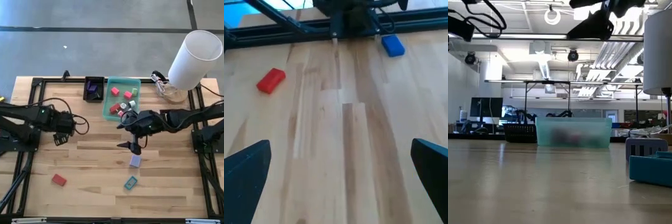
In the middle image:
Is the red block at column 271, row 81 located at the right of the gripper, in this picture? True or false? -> False.
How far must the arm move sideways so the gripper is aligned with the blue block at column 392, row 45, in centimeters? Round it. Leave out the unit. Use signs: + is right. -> 14
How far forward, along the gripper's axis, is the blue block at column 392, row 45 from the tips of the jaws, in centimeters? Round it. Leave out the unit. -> 40
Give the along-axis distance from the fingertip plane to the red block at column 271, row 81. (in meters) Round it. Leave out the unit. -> 0.34
